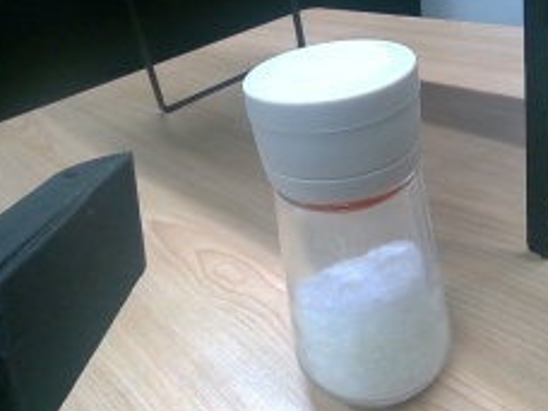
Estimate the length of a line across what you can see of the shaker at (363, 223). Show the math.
Real size ≈ 5.2 cm
Edge pixels: (279, 234), (430, 215)
Apparent size = √((430 − 279)² + (234 − 215)²) = 152 px
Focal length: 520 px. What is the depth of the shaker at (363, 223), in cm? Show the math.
Depth = focal length × real size / apparent size = 520 × 5.2 / 152 = 17.8 cm
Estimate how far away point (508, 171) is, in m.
0.34
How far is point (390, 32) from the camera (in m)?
0.64
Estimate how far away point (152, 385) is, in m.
0.23
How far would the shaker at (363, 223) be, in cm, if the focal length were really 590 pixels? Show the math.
Depth = focal length × real size / apparent size = 590 × 5.2 / 152 = 20.2 cm
